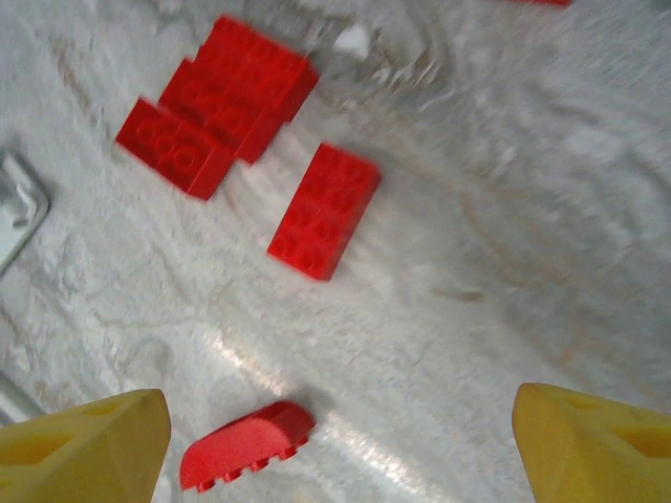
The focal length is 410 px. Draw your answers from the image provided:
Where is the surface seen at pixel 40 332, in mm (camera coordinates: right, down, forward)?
(-198, 54, 270)

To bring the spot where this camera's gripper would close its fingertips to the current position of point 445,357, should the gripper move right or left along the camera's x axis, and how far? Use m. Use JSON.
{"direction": "right", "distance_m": 0.051}

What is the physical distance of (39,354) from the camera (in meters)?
0.269

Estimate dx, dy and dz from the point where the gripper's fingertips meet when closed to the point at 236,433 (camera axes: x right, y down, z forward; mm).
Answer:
(-48, 49, 96)

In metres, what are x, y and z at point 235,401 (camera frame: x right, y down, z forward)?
(-0.056, 0.083, 0.225)

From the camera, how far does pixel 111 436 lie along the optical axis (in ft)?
0.239

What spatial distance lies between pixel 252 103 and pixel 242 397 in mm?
160

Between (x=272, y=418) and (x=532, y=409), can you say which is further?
(x=272, y=418)

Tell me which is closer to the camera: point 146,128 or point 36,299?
point 146,128

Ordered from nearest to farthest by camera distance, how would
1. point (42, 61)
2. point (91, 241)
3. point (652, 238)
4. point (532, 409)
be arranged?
point (532, 409) < point (652, 238) < point (91, 241) < point (42, 61)

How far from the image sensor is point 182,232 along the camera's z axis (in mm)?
245

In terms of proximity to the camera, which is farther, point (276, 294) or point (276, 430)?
point (276, 294)

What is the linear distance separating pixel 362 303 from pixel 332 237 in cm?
3.9

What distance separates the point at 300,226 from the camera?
203mm

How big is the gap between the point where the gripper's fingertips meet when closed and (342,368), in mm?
119

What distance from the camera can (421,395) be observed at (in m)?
0.198

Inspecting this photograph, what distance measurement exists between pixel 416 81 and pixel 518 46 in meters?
0.051

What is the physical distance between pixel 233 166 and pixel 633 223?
8.05 inches

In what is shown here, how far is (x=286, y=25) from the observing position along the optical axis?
0.238m

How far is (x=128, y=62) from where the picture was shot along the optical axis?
0.270 m

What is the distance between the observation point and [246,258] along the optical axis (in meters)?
0.232

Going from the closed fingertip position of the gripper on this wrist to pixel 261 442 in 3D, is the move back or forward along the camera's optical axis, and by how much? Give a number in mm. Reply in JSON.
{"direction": "forward", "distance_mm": 92}

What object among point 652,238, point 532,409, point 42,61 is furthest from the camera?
point 42,61

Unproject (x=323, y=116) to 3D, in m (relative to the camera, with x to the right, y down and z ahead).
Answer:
(-0.007, -0.075, 0.226)

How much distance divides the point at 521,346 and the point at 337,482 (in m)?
0.113

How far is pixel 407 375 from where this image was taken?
20.1cm

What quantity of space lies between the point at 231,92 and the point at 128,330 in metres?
0.155
